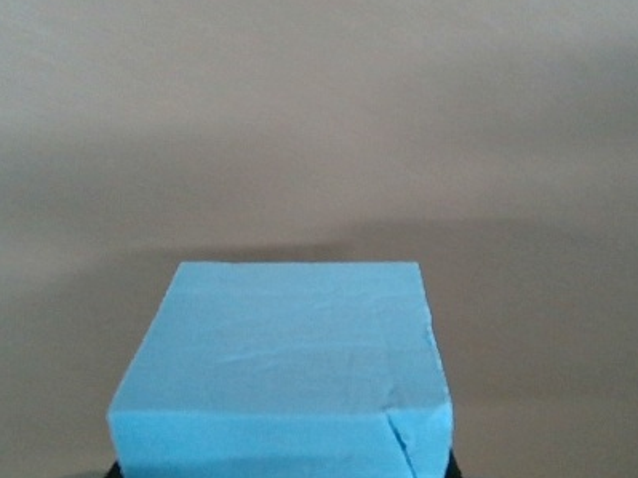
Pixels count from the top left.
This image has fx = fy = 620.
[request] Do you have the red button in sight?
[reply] no
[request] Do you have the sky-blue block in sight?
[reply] yes
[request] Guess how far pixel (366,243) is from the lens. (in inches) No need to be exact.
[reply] 8
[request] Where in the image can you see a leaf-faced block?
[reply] not in frame
